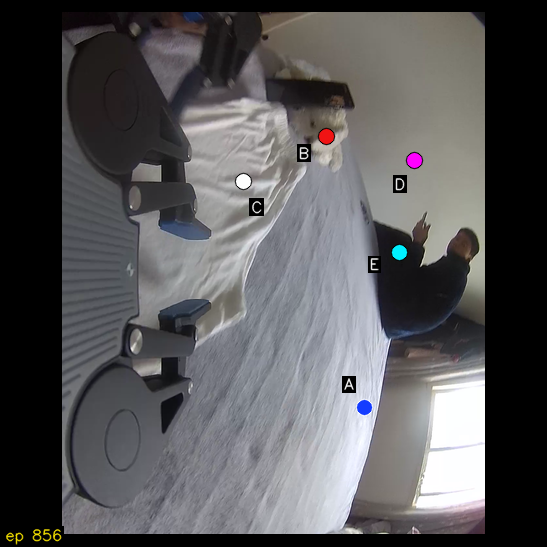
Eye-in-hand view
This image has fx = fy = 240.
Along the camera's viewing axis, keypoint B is 39.2 centimeters out.
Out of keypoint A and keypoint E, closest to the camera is keypoint A.
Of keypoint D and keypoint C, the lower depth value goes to keypoint C.
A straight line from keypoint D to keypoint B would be 142.7 centimeters long.
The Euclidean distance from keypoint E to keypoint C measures 123.4 centimeters.
